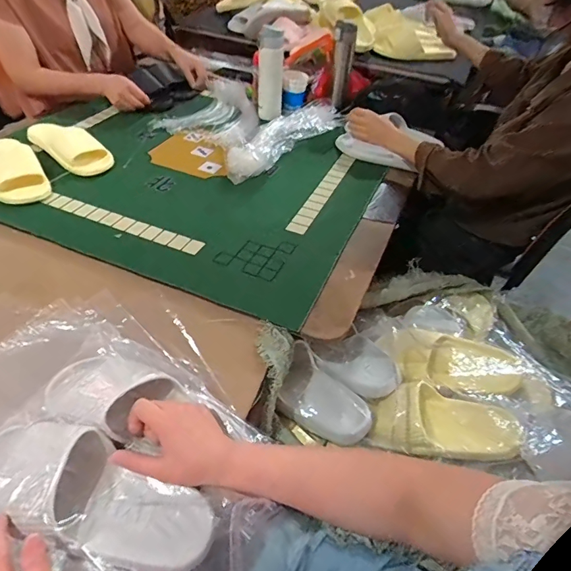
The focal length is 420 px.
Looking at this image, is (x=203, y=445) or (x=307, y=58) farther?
(x=307, y=58)

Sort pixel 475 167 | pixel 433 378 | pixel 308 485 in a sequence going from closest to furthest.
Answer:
pixel 308 485, pixel 433 378, pixel 475 167

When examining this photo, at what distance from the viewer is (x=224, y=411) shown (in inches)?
21.76

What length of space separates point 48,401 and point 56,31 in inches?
44.52

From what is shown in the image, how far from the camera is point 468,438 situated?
610 millimetres

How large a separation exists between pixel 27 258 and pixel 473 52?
1.226m

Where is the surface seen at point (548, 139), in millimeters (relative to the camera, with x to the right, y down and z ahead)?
(466, -259, 746)

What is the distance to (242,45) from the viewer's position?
1416 mm

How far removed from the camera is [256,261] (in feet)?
2.534

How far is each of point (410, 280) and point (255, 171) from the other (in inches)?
16.47

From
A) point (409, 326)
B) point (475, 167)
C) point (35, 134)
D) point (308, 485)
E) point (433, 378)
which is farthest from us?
point (35, 134)

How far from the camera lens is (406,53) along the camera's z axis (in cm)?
132.9

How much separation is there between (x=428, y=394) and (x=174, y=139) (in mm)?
854

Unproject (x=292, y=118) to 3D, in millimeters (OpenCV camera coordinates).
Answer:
(17, -430, 1087)

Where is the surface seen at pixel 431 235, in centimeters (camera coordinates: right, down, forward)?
(37.3, -12.8, 107.7)

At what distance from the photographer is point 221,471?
455 mm

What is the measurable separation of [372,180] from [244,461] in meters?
0.716

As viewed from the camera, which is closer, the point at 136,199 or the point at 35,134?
the point at 136,199

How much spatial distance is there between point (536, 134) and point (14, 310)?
91.7cm

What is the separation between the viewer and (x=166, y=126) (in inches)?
44.82

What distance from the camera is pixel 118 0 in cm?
132.4

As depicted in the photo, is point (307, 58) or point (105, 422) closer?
point (105, 422)

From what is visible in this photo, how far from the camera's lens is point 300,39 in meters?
1.443
